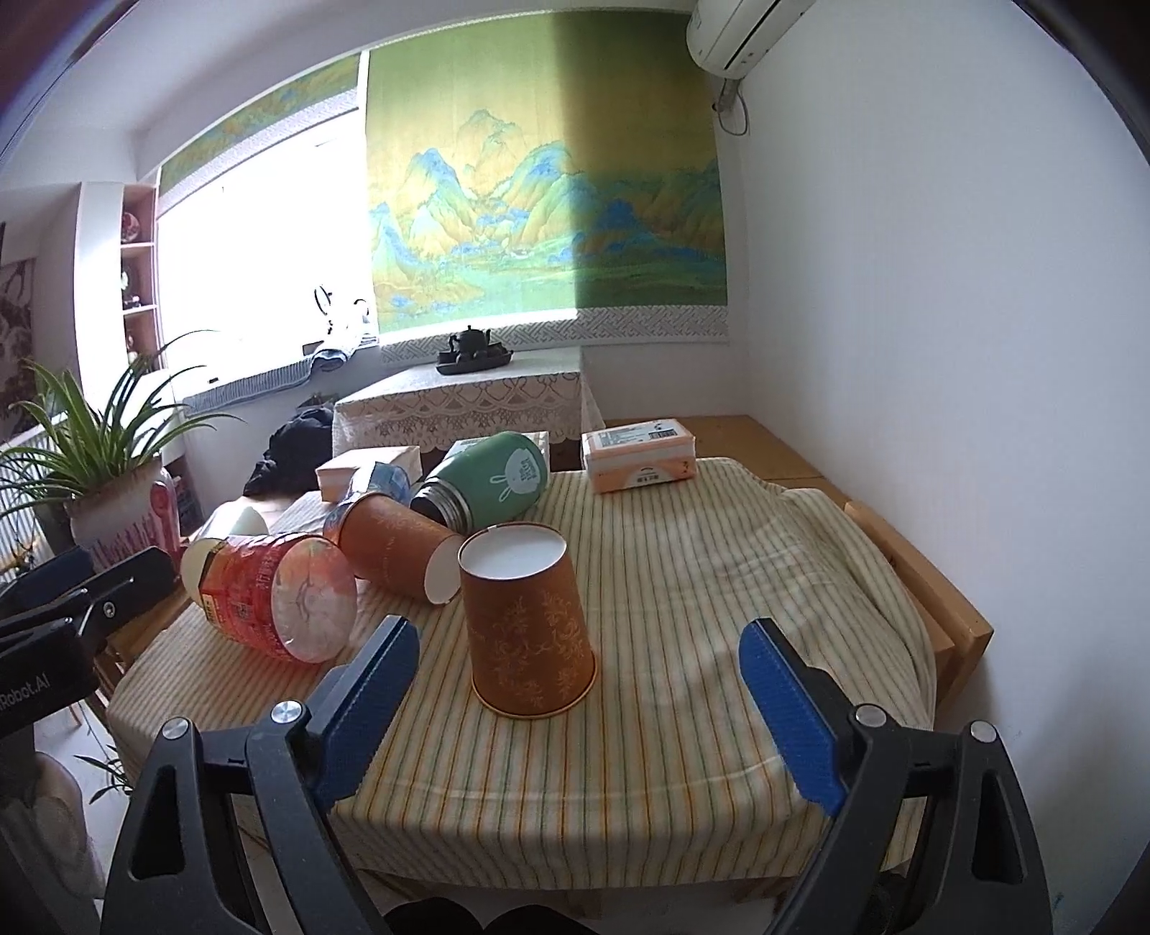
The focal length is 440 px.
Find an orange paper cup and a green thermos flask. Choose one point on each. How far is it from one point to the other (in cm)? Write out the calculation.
Orange paper cup: at (532, 660), depth: about 20.1 cm
Green thermos flask: at (485, 485), depth: about 35.6 cm
Offset in the image plane: about 10.3 cm
Depth offset = 35.6 - 20.1 = 15.5 cm
Straight-line distance = sqrt(offset in the image plane^2 + depth offset^2) = sqrt(10.3^2 + 15.5^2) = 18.6 cm
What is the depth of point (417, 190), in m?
1.427
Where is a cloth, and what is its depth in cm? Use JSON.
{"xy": [540, 390], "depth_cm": 110.5}
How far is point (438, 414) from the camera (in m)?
1.136
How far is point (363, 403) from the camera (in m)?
1.127
